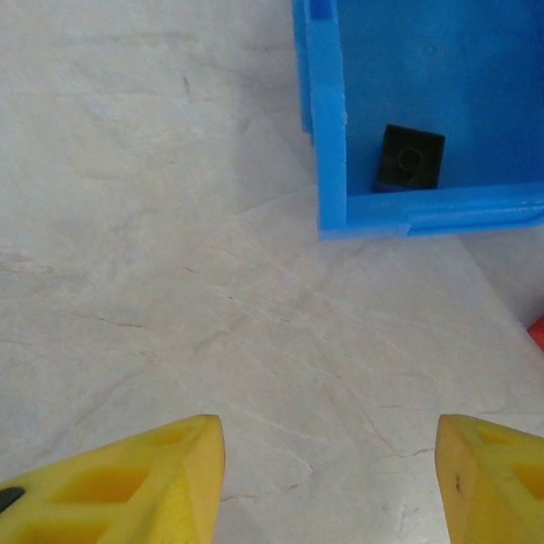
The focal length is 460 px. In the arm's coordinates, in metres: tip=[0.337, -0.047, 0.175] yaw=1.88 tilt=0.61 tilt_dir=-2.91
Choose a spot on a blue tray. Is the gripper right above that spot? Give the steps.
Blue tray: pixel (506, 71)
Going straight down, the gripper lands at: (314, 377)
Offset right in the image ≈ 0.115 m
Offset up in the image ≈ 0.174 m
Image right, in the arm's axes = (cos(yaw), sin(yaw)) = (cos(1.88), sin(1.88)) = (-0.304, 0.953)
Image up, in the arm's axes = (-sin(yaw), cos(yaw)) = (-0.953, -0.304)
Move = offset right * image right + offset up * image up = 0.115 * (-0.304, 0.953) + 0.174 * (-0.953, -0.304) = (-0.201, 0.057) m
Target = tip + move = (0.337, -0.047) + (-0.201, 0.057) = (0.136, 0.010) m
Length of the move = sqrt((-0.201)^2 + 0.057^2) = 0.209 m
Lined up (within 0.02 m)? 0.209 >= 0.02, so no
